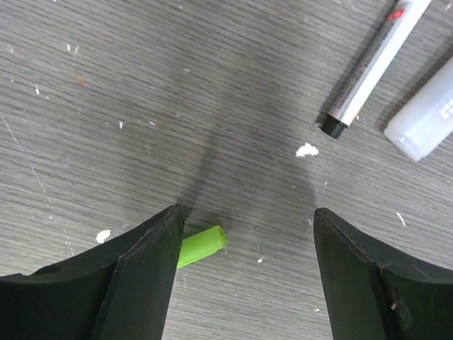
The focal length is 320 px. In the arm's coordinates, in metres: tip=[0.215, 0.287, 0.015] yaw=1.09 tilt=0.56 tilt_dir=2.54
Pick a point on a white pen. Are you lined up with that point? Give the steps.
White pen: pixel (406, 12)
Going straight down, the gripper lands at: (247, 209)
Offset right in the image ~ 0.062 m
Offset up in the image ~ 0.085 m
Image right, in the arm's axes = (cos(yaw), sin(yaw)) = (cos(1.09), sin(1.09)) = (0.462, 0.887)
Image up, in the arm's axes = (-sin(yaw), cos(yaw)) = (-0.887, 0.462)
Move = offset right * image right + offset up * image up = 0.062 * (0.462, 0.887) + 0.085 * (-0.887, 0.462) = (-0.047, 0.094) m
Target = tip + move = (0.215, 0.287) + (-0.047, 0.094) = (0.168, 0.381) m
Length of the move = sqrt((-0.047)**2 + 0.094**2) = 0.105 m
Lined up (within 0.02 m)? 0.105 >= 0.02, so no
